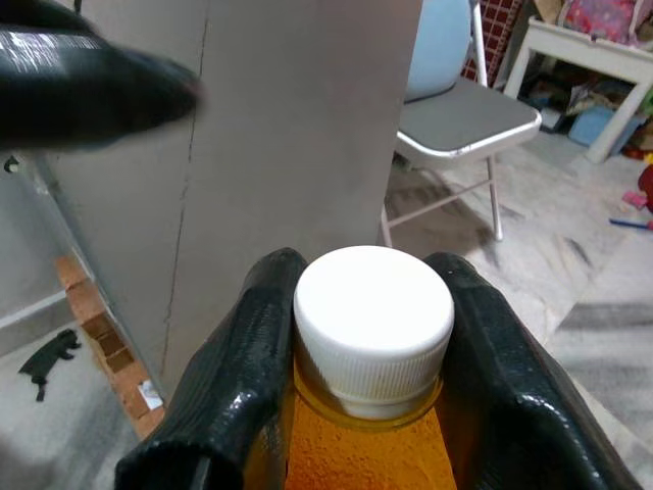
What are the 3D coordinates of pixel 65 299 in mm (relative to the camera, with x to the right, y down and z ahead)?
(-580, 131, 916)

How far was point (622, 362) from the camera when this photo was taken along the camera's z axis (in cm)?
97.5

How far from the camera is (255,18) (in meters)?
0.338

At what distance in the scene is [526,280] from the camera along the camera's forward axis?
3.748 feet

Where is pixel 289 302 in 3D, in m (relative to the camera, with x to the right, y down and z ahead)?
(-0.007, 0.011, 0.073)

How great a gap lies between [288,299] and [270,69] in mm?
353

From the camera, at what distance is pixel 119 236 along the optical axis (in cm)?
36.9

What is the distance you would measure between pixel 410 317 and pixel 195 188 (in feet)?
1.191

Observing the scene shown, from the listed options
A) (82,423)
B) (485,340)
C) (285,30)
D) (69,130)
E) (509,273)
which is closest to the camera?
(485,340)

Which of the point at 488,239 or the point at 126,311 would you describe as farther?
the point at 488,239

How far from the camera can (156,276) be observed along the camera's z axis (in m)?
0.426

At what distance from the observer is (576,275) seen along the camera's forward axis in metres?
1.168

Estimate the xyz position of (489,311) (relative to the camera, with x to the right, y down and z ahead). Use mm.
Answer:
(27, 12, 68)

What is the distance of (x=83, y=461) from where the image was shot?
771mm

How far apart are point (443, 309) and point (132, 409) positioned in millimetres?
730

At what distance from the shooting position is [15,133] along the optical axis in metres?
0.097

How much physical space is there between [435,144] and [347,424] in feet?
2.729

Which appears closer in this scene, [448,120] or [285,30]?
[285,30]

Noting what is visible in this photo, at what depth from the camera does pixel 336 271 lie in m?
0.077

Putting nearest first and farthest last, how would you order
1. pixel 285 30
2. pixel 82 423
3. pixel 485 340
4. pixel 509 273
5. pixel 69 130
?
pixel 485 340 → pixel 69 130 → pixel 285 30 → pixel 82 423 → pixel 509 273

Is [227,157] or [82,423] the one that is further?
[82,423]

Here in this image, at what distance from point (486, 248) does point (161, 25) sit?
1117 mm

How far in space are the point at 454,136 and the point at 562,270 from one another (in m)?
0.594
